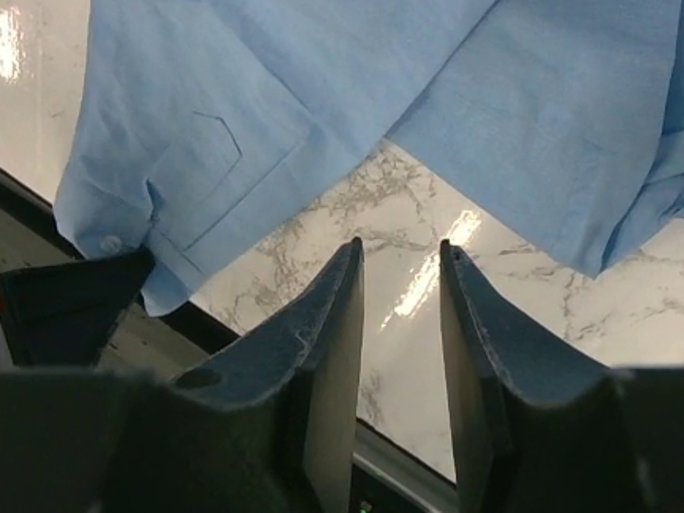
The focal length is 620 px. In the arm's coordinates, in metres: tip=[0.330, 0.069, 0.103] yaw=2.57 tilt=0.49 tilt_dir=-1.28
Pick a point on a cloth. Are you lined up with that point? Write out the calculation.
Cloth: at (627, 13)
Going straight down, the gripper lands at: (496, 108)
Gap right in the image: about 0.038 m
Gap up in the image: about 0.040 m
Image right, in the arm's axes = (cos(yaw), sin(yaw)) = (cos(2.57), sin(2.57)) = (-0.841, 0.541)
Image up, in the arm's axes = (-sin(yaw), cos(yaw)) = (-0.541, -0.841)
Move = gap right * image right + gap up * image up = 0.038 * (-0.841, 0.541) + 0.040 * (-0.541, -0.841) = (-0.054, -0.013) m
Target = tip + move = (0.330, 0.069) + (-0.054, -0.013) = (0.276, 0.056) m
Length of the move = sqrt((-0.054)^2 + (-0.013)^2) = 0.056 m
Lined up (within 0.02 m)? 0.056 >= 0.02, so no
